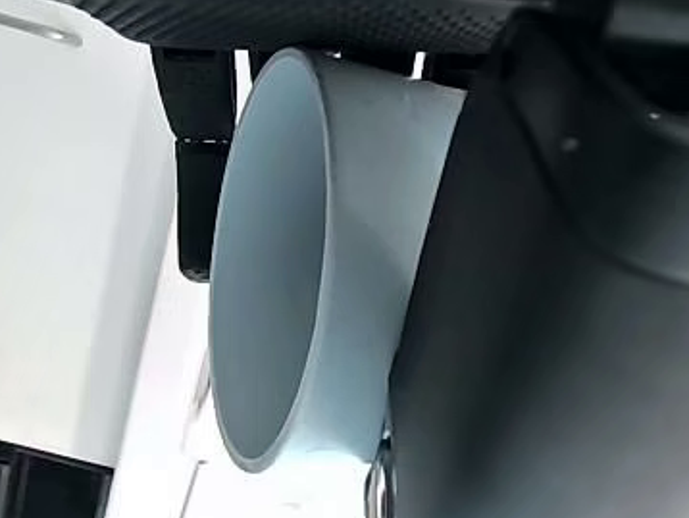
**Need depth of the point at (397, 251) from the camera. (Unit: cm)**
8.1 cm

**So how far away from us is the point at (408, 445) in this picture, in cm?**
7.3 cm

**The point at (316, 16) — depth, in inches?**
3.3 in

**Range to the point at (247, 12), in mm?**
82 mm

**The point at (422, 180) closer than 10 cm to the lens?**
Yep

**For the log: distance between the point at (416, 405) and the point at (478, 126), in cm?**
3.4 cm

